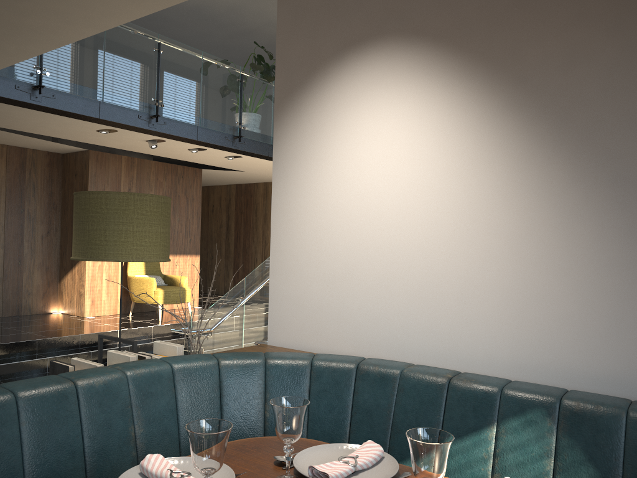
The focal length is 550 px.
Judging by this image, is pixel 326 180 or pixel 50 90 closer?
pixel 326 180

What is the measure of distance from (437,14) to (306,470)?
163 centimetres

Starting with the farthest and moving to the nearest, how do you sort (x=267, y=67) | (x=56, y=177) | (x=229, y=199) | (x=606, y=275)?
1. (x=229, y=199)
2. (x=56, y=177)
3. (x=267, y=67)
4. (x=606, y=275)

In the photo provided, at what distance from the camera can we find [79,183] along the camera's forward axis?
9011 millimetres

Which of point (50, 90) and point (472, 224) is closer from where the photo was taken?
point (472, 224)

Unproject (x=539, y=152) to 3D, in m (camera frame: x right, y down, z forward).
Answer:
(0.73, -0.31, 1.81)

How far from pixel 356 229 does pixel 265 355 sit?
0.62 metres

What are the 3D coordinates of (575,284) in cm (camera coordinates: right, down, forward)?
(81, 12, 174)

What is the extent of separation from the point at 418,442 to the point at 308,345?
4.24 ft

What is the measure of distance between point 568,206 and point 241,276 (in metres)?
11.7

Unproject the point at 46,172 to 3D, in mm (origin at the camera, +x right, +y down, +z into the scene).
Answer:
(-4499, -1220, 9119)

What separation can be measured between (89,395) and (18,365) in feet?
18.2

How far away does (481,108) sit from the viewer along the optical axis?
6.32 ft

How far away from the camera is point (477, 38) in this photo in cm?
194

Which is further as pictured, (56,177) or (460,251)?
(56,177)

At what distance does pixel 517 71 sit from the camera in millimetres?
1856

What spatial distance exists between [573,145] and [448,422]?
96 centimetres

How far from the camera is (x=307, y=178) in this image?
93.8 inches

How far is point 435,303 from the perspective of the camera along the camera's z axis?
2.02m

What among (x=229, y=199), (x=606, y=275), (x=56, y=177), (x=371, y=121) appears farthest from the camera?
(x=229, y=199)

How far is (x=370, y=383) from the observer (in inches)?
76.0

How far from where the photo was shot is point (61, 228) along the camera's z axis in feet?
30.6

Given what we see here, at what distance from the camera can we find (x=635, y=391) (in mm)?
1634
